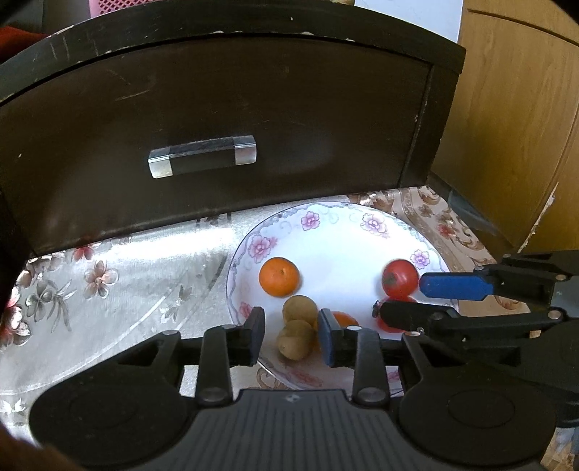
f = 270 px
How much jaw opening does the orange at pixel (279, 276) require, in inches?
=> 1.2 inches
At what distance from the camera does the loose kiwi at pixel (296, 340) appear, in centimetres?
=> 16.4 centimetres
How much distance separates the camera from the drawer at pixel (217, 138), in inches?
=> 8.3 inches
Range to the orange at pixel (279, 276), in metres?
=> 0.201 metres
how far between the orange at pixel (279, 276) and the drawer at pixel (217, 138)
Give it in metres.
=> 0.128 metres
